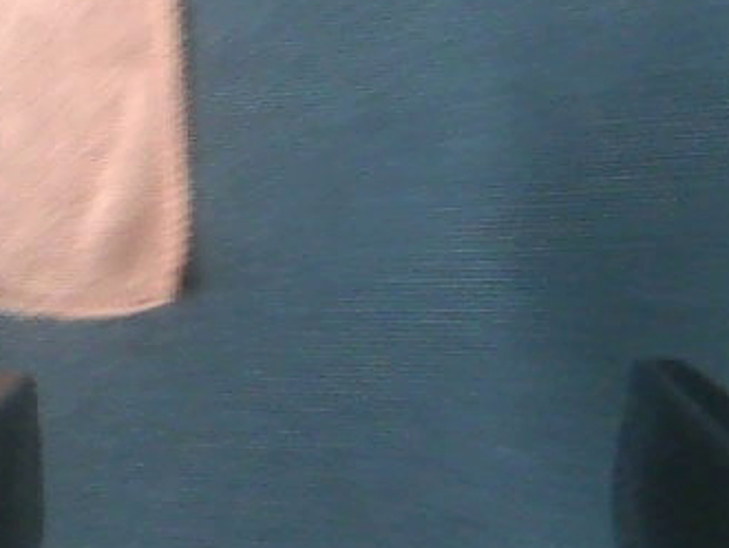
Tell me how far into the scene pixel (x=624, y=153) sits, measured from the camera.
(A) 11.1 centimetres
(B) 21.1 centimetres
B
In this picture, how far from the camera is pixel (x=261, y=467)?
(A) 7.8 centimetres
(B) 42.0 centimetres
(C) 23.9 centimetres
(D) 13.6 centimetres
C
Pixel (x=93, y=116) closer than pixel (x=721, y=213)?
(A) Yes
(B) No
B
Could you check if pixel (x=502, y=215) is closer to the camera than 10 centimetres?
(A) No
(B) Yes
A
